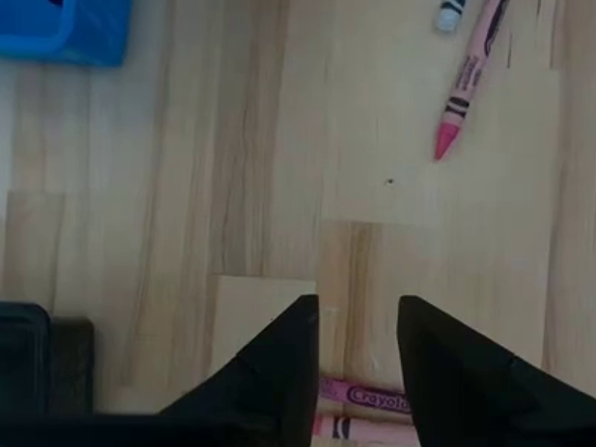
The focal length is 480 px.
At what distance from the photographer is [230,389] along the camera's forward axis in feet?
0.21

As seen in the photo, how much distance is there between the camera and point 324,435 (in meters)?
0.19

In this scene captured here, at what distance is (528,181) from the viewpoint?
18.8 centimetres

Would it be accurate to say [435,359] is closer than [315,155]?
Yes

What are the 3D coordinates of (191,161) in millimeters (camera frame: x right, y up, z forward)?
(-44, 26, 206)

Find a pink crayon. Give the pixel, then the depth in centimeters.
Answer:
(362,400), 18.9 centimeters

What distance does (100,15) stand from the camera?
7.04 inches

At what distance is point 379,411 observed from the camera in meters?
0.19

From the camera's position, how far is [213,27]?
20.6cm

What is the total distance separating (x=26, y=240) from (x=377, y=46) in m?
0.17

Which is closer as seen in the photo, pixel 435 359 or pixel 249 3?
pixel 435 359

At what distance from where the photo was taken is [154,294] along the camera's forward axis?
0.21 metres

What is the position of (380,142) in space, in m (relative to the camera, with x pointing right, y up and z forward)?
(0.034, 0.033, 0.196)

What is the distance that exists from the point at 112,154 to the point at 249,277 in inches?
3.13

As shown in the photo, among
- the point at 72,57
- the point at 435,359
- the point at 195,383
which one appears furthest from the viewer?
the point at 195,383

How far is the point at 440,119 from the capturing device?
0.19 meters

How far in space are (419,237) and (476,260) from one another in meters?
0.02

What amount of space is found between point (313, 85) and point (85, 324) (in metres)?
0.14
